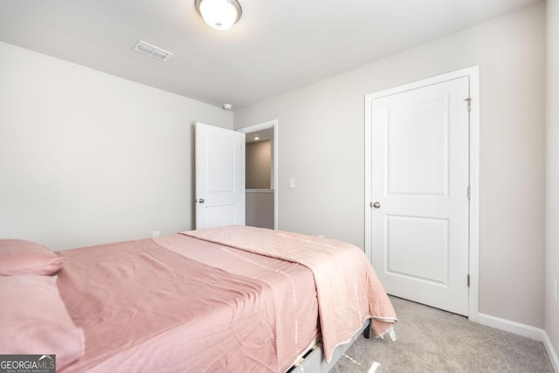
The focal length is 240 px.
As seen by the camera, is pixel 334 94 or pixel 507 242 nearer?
pixel 507 242

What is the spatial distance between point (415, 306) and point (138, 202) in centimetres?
326

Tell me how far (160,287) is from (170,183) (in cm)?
257

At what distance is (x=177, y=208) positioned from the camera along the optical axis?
3.42m

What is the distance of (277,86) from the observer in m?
3.13

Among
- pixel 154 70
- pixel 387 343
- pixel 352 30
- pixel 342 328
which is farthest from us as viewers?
pixel 154 70

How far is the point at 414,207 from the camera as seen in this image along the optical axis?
2.29m

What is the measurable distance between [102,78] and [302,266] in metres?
3.06

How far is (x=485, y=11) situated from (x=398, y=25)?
60 cm

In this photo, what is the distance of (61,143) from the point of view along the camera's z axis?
2.48m

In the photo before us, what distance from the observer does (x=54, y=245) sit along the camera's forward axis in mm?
2439

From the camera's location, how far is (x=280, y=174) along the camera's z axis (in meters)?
3.43

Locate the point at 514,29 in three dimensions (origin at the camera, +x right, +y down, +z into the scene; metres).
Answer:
(1.76, -1.18, 1.81)

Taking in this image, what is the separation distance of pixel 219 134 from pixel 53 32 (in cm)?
194

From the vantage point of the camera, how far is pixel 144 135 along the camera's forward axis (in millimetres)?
3090

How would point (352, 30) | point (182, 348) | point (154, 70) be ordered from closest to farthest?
point (182, 348) → point (352, 30) → point (154, 70)

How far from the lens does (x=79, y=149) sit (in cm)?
259

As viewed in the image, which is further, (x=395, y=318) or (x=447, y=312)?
(x=447, y=312)

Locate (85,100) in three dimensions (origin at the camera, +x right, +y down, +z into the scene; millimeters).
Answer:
(-2117, -942, 2625)

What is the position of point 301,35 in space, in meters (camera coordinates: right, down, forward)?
(0.19, -1.31, 2.09)

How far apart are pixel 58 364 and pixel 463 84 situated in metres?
2.81

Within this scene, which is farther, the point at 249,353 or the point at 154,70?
the point at 154,70

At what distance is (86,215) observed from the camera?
263cm
